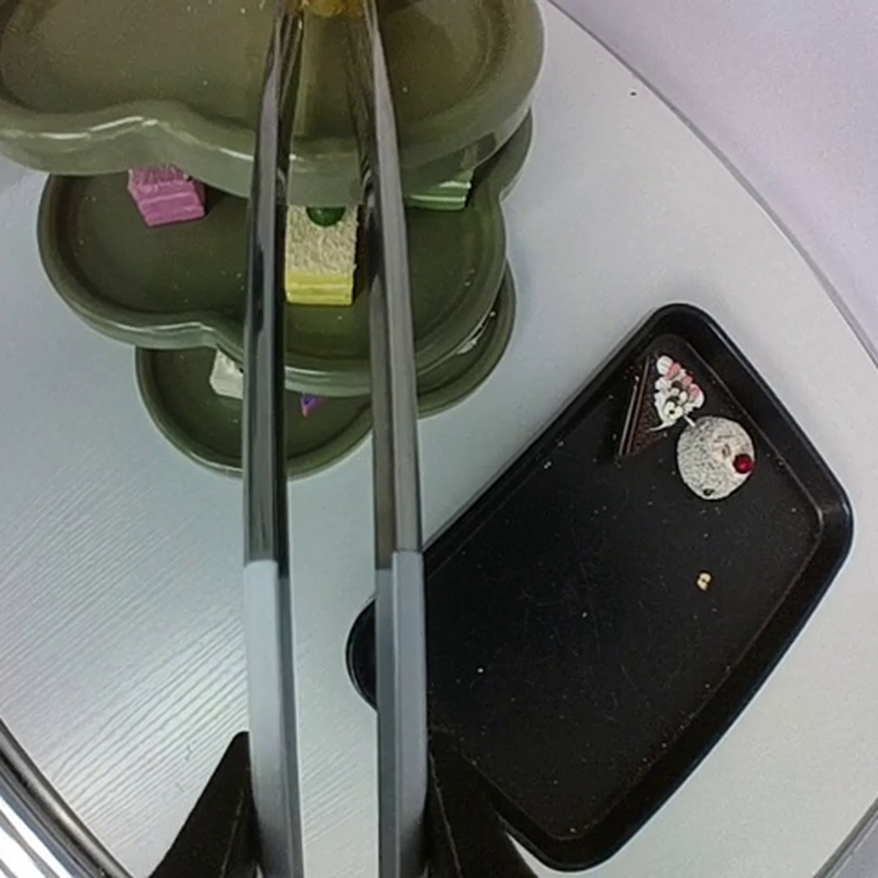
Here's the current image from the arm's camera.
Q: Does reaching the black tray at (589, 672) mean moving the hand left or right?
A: right
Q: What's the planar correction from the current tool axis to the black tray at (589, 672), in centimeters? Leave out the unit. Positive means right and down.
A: [15.9, 20.8]
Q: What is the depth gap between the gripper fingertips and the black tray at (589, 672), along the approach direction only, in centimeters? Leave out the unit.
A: 20.0
